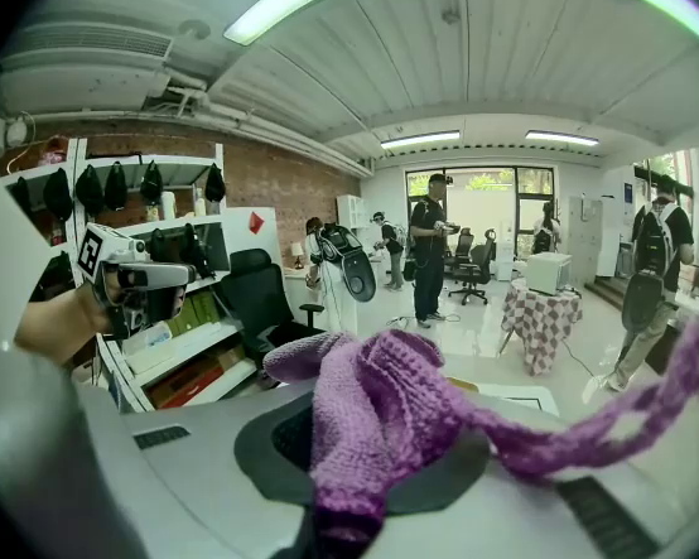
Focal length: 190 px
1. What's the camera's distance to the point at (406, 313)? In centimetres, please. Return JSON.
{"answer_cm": 275.8}
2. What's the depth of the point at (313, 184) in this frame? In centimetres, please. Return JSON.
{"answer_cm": 330.2}
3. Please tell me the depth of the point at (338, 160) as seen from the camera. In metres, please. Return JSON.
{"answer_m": 3.329}
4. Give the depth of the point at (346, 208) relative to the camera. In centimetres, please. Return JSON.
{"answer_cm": 384.4}
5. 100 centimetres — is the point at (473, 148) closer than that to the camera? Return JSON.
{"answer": false}
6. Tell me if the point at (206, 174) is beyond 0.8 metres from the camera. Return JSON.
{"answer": true}
